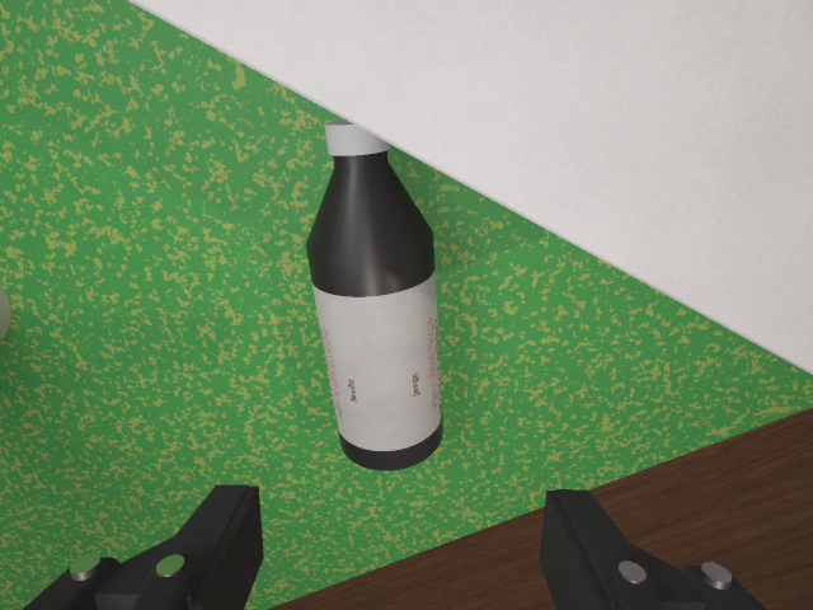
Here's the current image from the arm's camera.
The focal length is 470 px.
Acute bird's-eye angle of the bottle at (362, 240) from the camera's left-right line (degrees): 86
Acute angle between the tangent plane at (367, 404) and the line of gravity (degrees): 77
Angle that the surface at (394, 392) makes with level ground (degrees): 13
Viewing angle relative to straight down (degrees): 26
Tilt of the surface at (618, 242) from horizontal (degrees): 0
